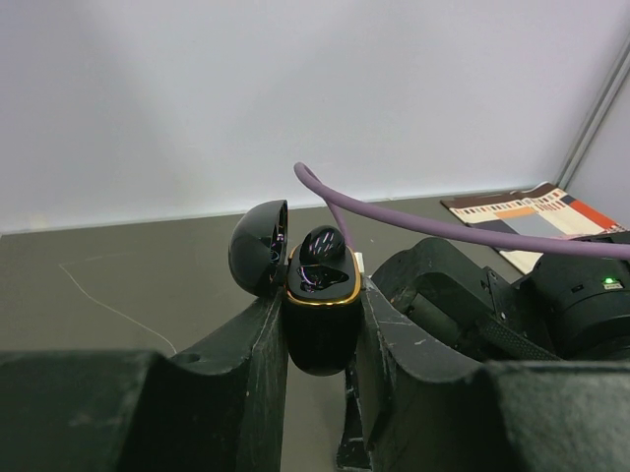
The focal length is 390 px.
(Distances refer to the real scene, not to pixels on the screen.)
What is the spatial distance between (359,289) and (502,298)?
0.447ft

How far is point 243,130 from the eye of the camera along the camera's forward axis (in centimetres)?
63.5

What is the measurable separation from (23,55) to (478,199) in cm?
81.0

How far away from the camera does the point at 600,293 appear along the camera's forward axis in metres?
0.186

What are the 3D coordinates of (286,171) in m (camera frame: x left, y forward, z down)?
(0.061, 0.706, -0.119)

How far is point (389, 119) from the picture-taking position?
0.713m

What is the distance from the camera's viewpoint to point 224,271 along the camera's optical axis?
22.00 inches

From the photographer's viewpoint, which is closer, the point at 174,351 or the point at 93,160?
the point at 174,351

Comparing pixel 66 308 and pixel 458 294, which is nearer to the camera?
pixel 458 294

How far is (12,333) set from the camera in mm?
436

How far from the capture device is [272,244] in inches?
4.38

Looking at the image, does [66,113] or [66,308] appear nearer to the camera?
[66,308]

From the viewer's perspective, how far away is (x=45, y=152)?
1.825ft

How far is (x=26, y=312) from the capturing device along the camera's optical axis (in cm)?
46.2

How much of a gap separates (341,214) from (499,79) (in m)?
0.410

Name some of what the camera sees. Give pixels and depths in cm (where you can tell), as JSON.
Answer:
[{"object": "rounded black earbud", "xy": [322, 245], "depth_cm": 13.2}, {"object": "purple cable", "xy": [413, 224]}, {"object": "black charging case", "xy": [320, 315], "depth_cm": 11.4}]

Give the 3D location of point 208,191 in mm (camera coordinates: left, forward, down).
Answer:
(197, 678, -80)

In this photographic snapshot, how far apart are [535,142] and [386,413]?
3.165 feet
